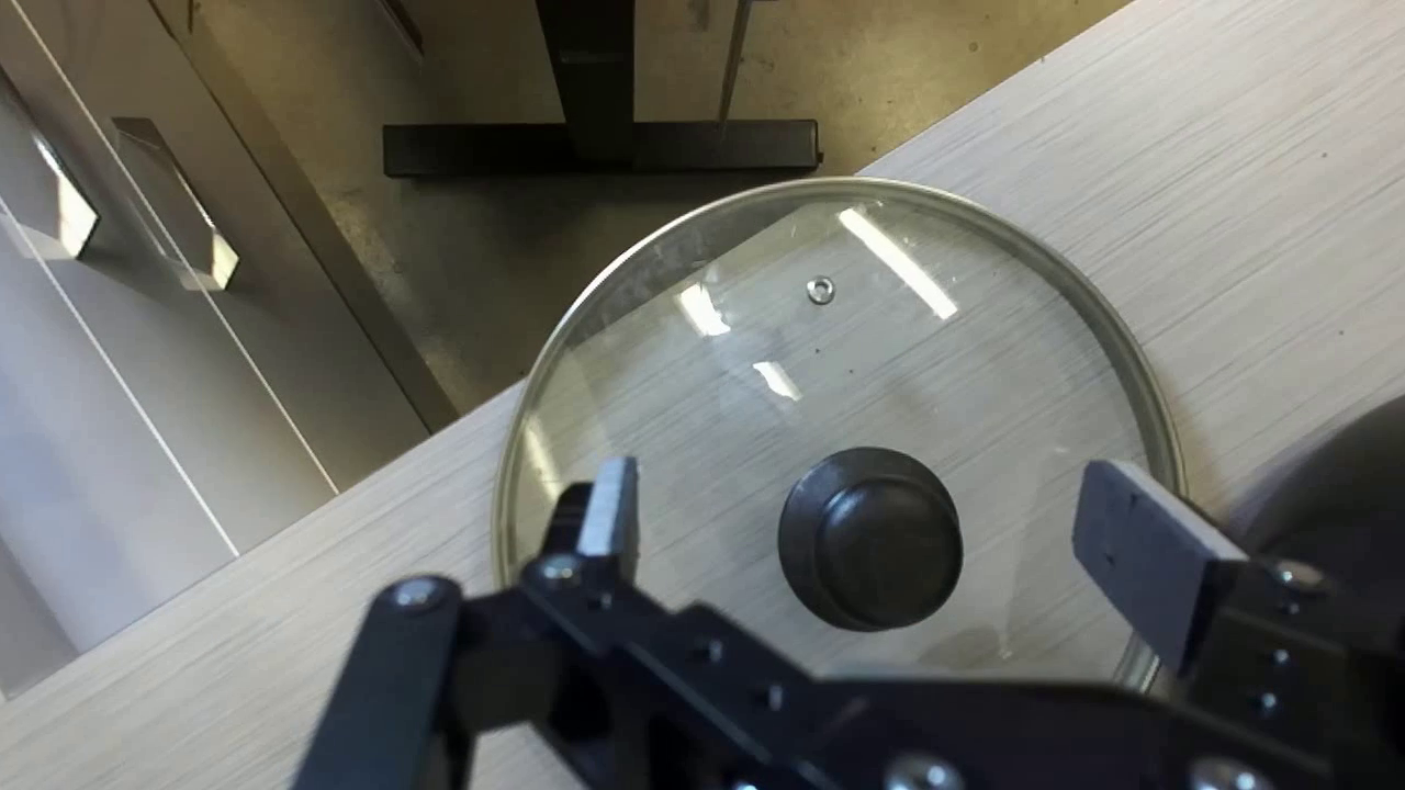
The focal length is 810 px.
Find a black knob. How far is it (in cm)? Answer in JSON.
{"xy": [888, 550], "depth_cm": 23.3}
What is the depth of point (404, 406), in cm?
110.1
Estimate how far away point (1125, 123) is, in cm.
30.9
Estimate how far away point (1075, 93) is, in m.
0.308
